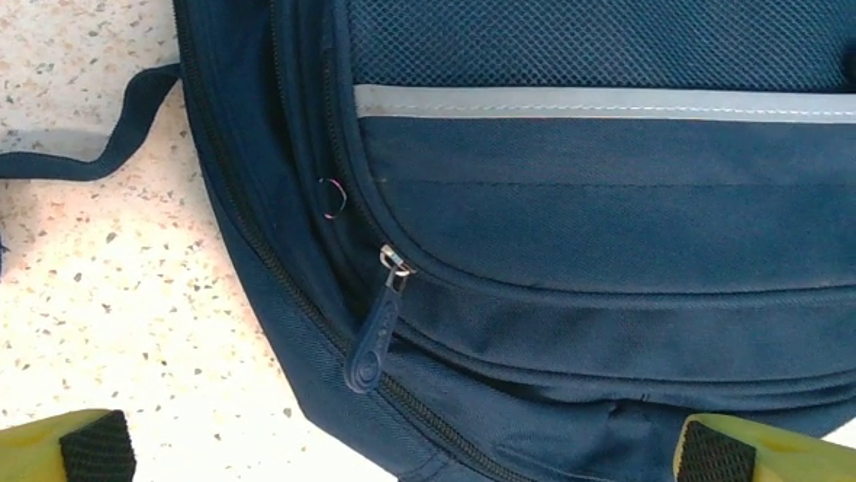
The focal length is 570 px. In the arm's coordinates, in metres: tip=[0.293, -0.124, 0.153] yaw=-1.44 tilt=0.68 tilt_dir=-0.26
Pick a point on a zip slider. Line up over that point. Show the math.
Zip slider: pixel (367, 357)
Spot straight below the gripper: (307, 378)
Offset right in the picture ≈ 0.010 m
Offset up in the picture ≈ 0.009 m
Picture right, in the arm's axes = (cos(yaw), sin(yaw)) = (cos(-1.44), sin(-1.44)) = (0.130, -0.991)
Picture up, in the arm's axes = (-sin(yaw), cos(yaw)) = (0.991, 0.130)
Move = offset right * picture right + offset up * picture up = 0.010 * (0.130, -0.991) + 0.009 * (0.991, 0.130) = (0.010, -0.009) m
Target = tip + move = (0.293, -0.124) + (0.010, -0.009) = (0.303, -0.133) m
Length of the move = sqrt(0.010^2 + (-0.009)^2) = 0.013 m
Lined up before moving (within 0.02 m)? 0.013 < 0.02, so yes
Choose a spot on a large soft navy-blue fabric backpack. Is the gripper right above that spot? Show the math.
Large soft navy-blue fabric backpack: pixel (525, 134)
Spot straight below the gripper: (307, 378)
Offset right in the picture ≈ 0.053 m
Offset up in the picture ≈ 0.073 m
Picture right, in the arm's axes = (cos(yaw), sin(yaw)) = (cos(-1.44), sin(-1.44)) = (0.130, -0.991)
Picture up, in the arm's axes = (-sin(yaw), cos(yaw)) = (0.991, 0.130)
Move = offset right * picture right + offset up * picture up = 0.053 * (0.130, -0.991) + 0.073 * (0.991, 0.130) = (0.079, -0.043) m
Target = tip + move = (0.293, -0.124) + (0.079, -0.043) = (0.372, -0.167) m
Length of the move = sqrt(0.079^2 + (-0.043)^2) = 0.090 m
Lined up (within 0.02 m)? 0.090 >= 0.02, so no
